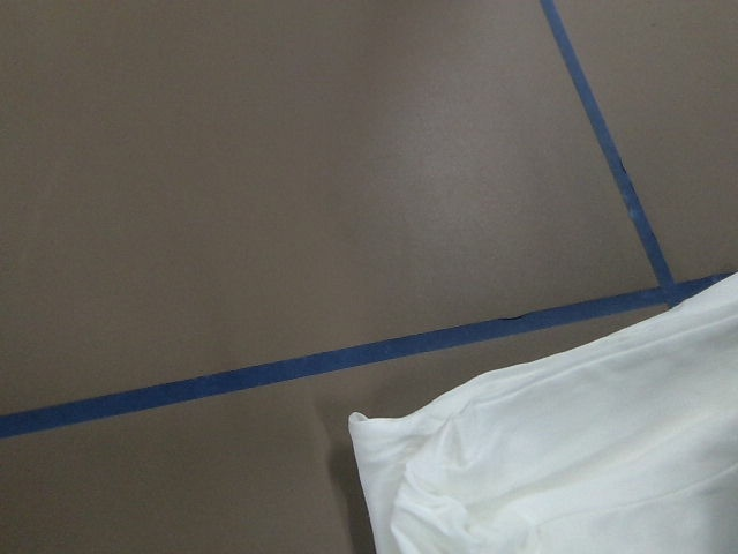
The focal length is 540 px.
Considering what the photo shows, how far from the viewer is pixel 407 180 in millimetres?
303

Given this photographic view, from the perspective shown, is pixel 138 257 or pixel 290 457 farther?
pixel 138 257

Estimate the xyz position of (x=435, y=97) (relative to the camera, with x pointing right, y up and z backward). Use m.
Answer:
(0.040, 0.110, -0.324)

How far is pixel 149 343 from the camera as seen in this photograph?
257 mm

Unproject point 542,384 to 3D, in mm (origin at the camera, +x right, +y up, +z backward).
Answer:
(86, -52, -267)

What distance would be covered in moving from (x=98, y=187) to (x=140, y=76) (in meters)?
0.073

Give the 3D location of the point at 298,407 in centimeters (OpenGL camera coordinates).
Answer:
(-3.4, -6.1, -25.5)

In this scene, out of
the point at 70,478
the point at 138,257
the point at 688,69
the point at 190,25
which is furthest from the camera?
the point at 688,69

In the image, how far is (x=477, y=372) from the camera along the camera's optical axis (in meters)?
0.271

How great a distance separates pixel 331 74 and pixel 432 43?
0.230ft

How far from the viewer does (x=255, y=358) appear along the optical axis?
260 millimetres

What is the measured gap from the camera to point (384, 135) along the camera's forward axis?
0.311m

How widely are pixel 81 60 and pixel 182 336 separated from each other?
175 mm

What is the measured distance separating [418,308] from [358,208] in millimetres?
64

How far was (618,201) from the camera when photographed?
317 mm

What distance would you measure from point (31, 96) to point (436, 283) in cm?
24.4

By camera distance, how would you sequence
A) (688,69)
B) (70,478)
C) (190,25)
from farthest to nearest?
(688,69), (190,25), (70,478)

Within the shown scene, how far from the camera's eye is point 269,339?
263mm

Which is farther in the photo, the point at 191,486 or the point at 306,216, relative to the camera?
the point at 306,216

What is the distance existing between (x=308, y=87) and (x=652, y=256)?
222 millimetres

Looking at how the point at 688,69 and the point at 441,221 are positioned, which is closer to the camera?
the point at 441,221

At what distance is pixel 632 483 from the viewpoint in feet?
0.854

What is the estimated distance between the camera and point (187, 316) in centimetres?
26.3
